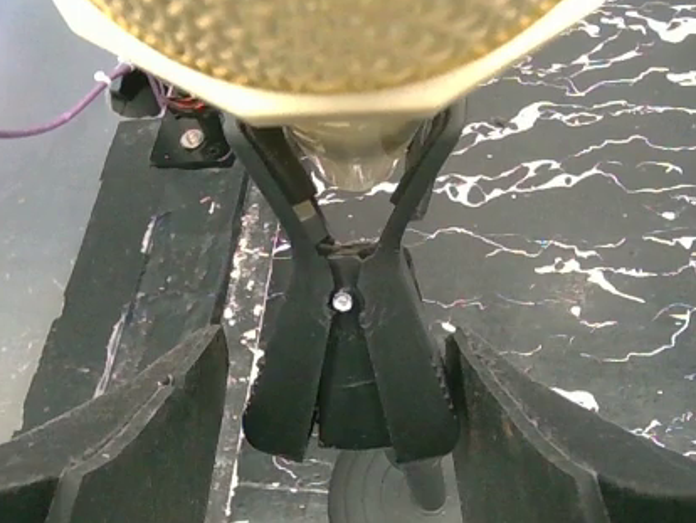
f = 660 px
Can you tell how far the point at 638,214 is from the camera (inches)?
16.5 inches

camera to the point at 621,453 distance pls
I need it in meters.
0.078 meters

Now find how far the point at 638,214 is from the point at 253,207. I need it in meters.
0.266 meters

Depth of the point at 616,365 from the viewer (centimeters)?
37.2 centimeters

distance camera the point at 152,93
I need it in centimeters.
57.2 centimeters

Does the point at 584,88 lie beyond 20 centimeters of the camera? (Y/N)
Y

